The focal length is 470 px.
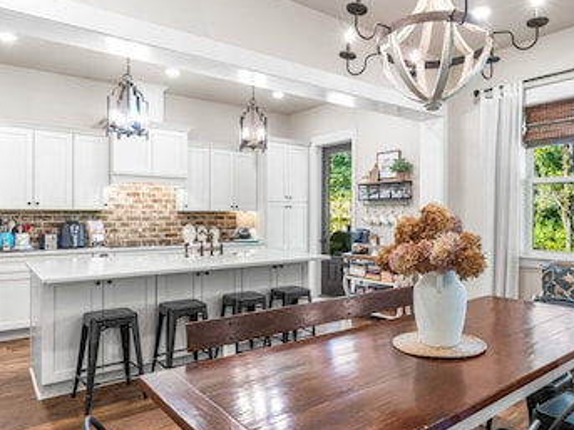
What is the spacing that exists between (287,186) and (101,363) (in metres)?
3.82

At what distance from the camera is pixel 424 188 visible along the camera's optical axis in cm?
498

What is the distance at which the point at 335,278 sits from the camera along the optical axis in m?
6.71

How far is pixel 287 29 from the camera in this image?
362cm

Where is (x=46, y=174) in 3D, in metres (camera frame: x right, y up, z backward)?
(-2.56, 0.43, -5.53)

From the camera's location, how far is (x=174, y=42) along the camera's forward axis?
120 inches

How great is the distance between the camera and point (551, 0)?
339 centimetres

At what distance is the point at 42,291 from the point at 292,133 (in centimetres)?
485

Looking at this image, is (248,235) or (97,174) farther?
(248,235)

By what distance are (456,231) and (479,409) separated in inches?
27.9

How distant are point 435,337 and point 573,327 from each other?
842 millimetres

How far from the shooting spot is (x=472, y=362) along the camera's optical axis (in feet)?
5.54

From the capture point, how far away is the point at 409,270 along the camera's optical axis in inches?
68.7

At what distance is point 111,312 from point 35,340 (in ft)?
2.30

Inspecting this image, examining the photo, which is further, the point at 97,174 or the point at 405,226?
the point at 97,174

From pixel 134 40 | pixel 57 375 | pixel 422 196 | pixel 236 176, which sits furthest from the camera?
pixel 236 176

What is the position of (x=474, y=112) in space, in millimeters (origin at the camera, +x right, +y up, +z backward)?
(1924, 1040, -4620)

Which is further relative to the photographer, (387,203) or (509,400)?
(387,203)

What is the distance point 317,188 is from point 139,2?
4371 millimetres

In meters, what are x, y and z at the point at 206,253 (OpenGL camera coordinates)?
(-0.81, -0.41, -5.15)

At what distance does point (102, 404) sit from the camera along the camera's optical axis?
3362 mm

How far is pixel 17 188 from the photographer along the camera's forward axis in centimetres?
540

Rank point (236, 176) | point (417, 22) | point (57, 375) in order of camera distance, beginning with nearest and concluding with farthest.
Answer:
point (417, 22)
point (57, 375)
point (236, 176)
